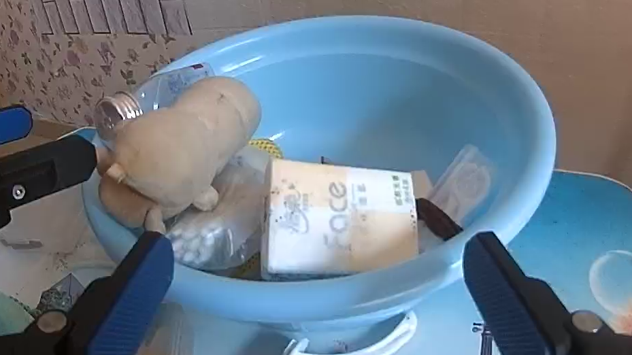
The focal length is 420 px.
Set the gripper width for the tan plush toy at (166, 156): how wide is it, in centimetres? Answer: 4.7 centimetres
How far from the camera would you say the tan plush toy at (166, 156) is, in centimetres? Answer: 14.8 centimetres
